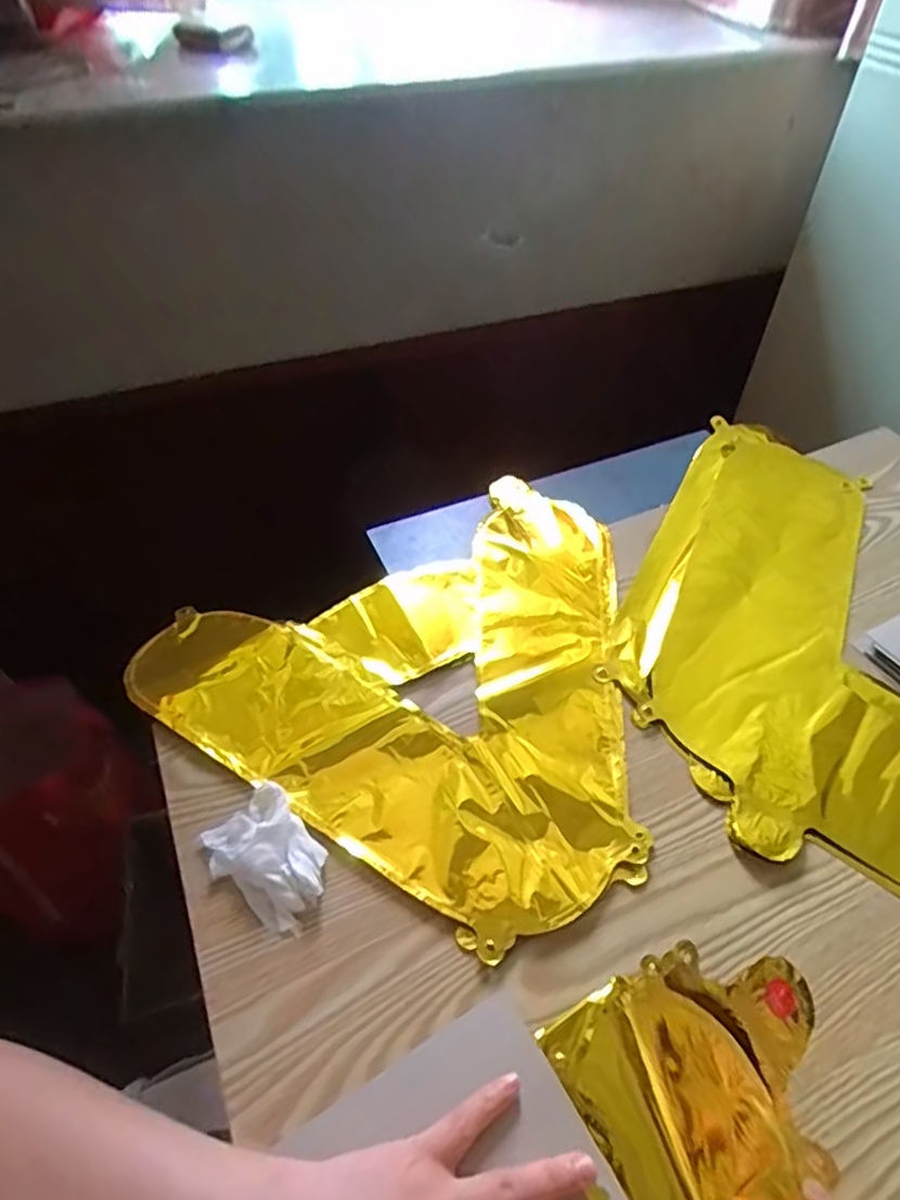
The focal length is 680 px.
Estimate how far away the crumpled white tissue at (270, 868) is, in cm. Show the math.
Endpoints: (204, 831), (298, 934)
Physical span: about 8.3 cm
Span in the image = sqrt((298 - 204)^2 + (934 - 831)^2) = 139 px
Distance = focal length * physical span / span in the image = 680 * 8.3 / 139 = 40.6 cm
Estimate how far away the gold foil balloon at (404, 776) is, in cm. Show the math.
Endpoints: (141, 711), (599, 523)
Physical span: about 38.6 cm
Span in the image = sqrt((599 - 141)^2 + (711 - 523)^2) = 495 px
Distance = focal length * physical span / span in the image = 680 * 38.6 / 495 = 53.0 cm
